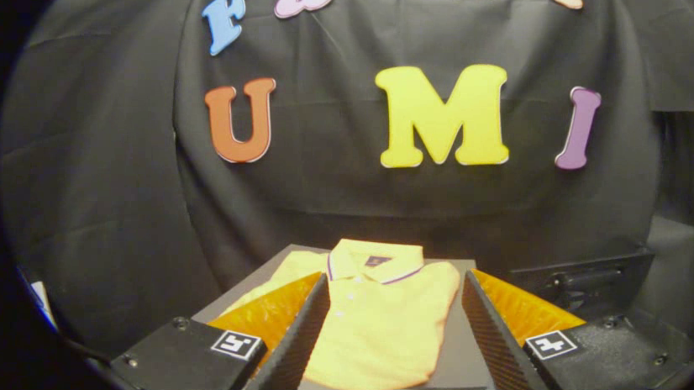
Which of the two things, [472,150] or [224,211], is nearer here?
[472,150]

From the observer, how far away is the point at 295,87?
0.743 meters

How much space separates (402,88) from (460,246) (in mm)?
559

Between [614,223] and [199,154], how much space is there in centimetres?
146.8

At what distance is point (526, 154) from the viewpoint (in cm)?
62.8

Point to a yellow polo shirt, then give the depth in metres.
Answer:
[372, 323], 0.283 metres

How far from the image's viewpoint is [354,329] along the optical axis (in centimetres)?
27.5

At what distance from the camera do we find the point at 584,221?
631mm

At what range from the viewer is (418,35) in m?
0.595

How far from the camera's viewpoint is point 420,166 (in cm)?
71.6

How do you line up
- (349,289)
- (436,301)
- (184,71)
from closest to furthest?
(436,301)
(349,289)
(184,71)

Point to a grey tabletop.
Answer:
(454, 361)

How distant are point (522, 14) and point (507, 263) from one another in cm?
91.2

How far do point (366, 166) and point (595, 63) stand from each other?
821 millimetres

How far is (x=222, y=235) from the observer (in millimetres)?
983

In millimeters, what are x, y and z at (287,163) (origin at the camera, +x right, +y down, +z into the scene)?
(-186, -107, 821)

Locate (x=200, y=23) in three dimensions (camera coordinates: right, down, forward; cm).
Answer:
(-64.9, -73.4, 73.9)

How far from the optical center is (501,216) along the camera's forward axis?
705 millimetres

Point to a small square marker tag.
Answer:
[236,345]

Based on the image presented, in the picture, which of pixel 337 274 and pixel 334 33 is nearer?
pixel 337 274
